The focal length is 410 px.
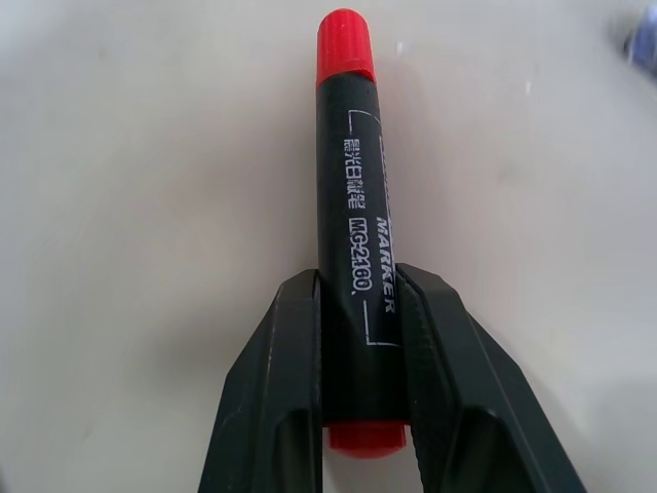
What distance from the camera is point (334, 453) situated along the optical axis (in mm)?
95

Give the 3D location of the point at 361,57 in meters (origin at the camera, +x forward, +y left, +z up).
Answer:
(0.111, -0.011, 0.053)

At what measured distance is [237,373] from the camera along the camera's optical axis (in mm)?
64

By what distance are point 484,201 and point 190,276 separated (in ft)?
0.288

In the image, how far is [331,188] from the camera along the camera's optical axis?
9.5 cm

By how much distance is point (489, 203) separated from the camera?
0.392 feet

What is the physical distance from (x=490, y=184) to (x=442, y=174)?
1.4cm

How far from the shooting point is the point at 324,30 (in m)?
0.118

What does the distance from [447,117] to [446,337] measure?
0.091 meters

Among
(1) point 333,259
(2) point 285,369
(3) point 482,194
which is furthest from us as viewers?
(3) point 482,194

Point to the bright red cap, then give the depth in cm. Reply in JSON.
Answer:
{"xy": [345, 46], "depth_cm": 11.2}

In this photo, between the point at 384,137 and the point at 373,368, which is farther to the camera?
the point at 384,137

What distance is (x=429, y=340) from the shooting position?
6.6cm

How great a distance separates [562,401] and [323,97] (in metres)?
0.098

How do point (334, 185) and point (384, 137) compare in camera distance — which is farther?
point (384, 137)

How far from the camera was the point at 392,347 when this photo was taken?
7.9 cm

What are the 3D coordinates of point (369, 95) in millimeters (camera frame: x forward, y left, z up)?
(107, -12, 40)

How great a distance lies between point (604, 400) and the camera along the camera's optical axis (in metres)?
0.098
